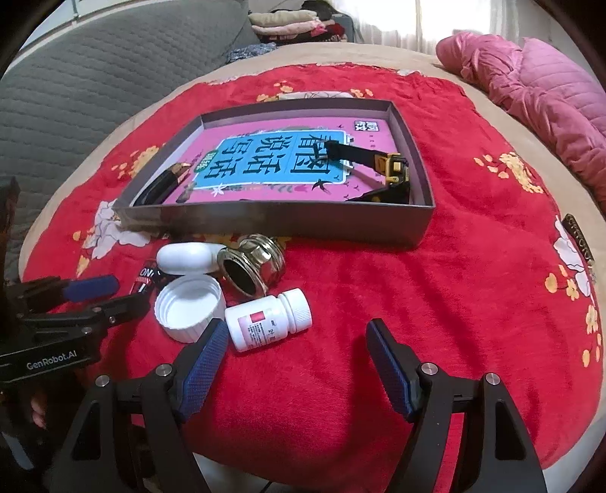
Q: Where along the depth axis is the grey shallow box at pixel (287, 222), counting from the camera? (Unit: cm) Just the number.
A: 16.5
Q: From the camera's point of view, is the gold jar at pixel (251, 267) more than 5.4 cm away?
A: yes
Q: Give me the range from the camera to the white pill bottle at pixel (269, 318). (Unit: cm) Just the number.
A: 12.1
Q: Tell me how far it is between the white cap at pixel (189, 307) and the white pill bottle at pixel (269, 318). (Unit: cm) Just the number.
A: 7.1
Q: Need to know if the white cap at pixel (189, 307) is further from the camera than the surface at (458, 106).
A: no
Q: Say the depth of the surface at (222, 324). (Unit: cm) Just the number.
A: 11.2
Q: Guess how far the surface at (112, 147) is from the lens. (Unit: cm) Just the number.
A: 42.1
